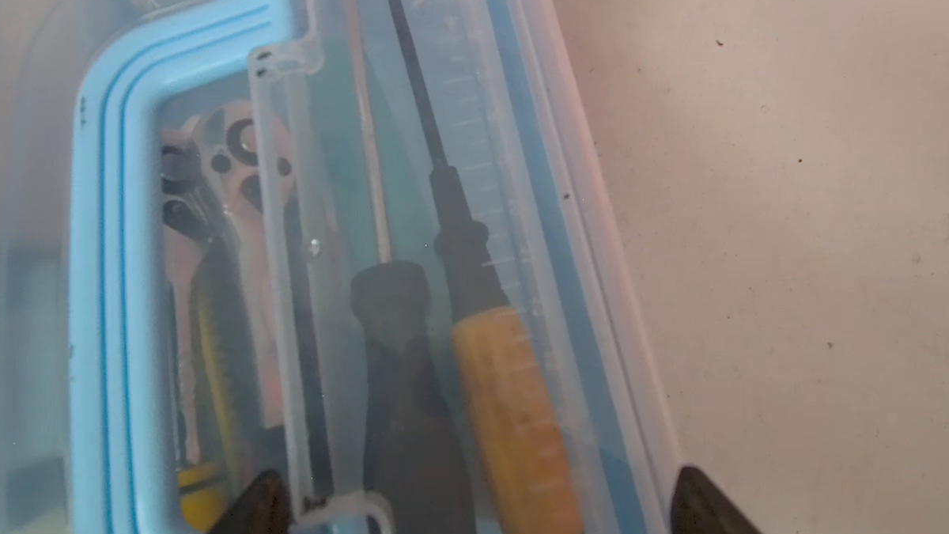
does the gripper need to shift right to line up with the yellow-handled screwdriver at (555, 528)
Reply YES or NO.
YES

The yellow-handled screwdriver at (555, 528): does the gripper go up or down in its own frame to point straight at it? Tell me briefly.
The gripper should go down.

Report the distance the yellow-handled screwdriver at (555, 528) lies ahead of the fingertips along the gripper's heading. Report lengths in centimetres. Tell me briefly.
About 1.6 centimeters, forward only.

